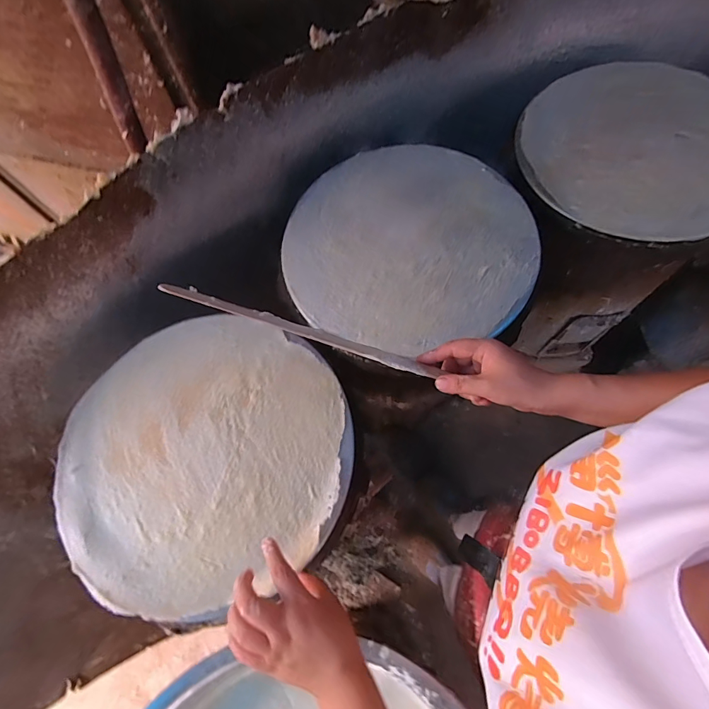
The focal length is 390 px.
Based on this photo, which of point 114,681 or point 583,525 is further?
point 114,681

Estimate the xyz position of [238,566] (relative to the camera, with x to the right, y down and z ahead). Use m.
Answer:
(-0.134, 0.243, 0.450)

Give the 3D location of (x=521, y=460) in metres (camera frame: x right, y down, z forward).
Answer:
(0.516, 0.327, 1.212)

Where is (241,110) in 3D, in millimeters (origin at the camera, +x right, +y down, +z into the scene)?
(-168, -363, 581)

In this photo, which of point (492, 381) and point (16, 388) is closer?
point (492, 381)

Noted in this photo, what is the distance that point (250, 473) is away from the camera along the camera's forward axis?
1.589 ft

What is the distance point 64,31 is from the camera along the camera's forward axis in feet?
2.058

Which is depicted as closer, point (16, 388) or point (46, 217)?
point (16, 388)

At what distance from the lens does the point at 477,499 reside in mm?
1208

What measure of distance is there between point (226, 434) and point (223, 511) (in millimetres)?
91

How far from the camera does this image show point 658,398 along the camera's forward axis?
36.5 centimetres

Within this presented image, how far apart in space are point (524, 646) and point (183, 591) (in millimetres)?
370

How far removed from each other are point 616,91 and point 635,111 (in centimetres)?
5.1

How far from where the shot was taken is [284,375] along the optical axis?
53.5 centimetres

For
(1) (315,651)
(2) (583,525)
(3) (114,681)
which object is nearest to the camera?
(2) (583,525)

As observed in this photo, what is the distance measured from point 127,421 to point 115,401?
0.118ft

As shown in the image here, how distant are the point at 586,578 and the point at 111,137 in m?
1.047

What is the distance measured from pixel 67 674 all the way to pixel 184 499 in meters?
0.635

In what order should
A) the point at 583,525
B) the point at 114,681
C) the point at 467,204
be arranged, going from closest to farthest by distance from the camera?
1. the point at 583,525
2. the point at 467,204
3. the point at 114,681

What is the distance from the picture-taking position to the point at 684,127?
62.0cm

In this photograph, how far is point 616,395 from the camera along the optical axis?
1.243 ft

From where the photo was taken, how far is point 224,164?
2.072 ft

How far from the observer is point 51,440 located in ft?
2.313
